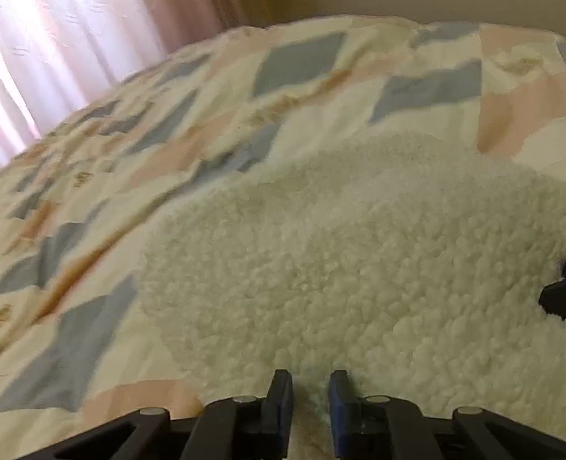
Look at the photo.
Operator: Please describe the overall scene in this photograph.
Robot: A cream, fluffy fleece item lies on a surface covered by patterned fabric in cream, grey and peach tones. The black fingers of a gripper are visible at the bottom edge, and a small black object appears at the right edge. A pale, bright area resembling a curtain is blurred in the upper left corner.
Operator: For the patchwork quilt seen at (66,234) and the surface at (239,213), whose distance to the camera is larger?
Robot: The patchwork quilt seen at (66,234).
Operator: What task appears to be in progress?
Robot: Apparently handling or folding a fleece item.
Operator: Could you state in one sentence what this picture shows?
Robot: The picture shows a black gripper positioned near a cream, fleecy textile item that rests on a patterned cream, grey and peach cloth.
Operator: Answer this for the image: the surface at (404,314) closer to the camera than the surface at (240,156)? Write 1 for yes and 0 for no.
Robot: 1
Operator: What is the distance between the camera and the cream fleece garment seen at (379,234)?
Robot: Around 19.1 cm.
